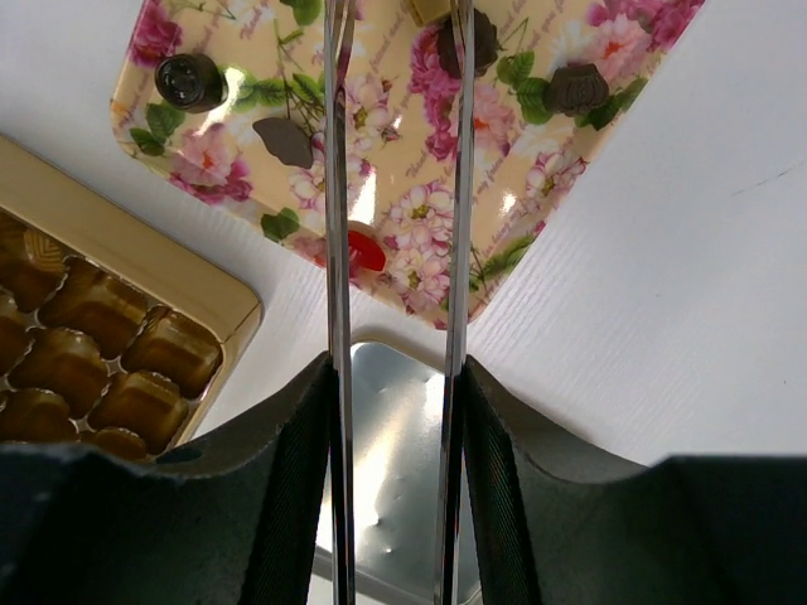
The span of the dark chocolate near [189, 81] from edge to edge is 3.0 cm.
The camera's distance to the flowered tray near [265, 43] comes out to 23.3 cm.
